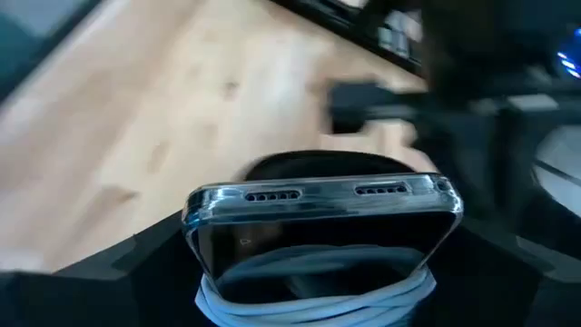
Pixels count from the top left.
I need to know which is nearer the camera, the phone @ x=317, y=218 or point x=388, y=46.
The phone @ x=317, y=218

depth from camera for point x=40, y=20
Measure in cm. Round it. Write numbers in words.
Thirty-two centimetres

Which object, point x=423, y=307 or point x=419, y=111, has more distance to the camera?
Point x=419, y=111

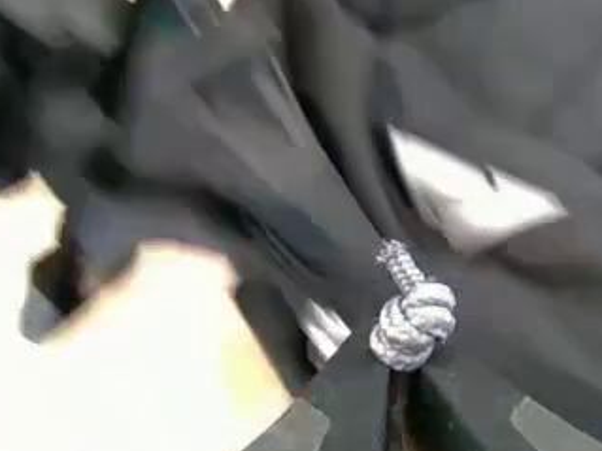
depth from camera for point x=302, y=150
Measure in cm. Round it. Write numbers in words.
Sixteen centimetres

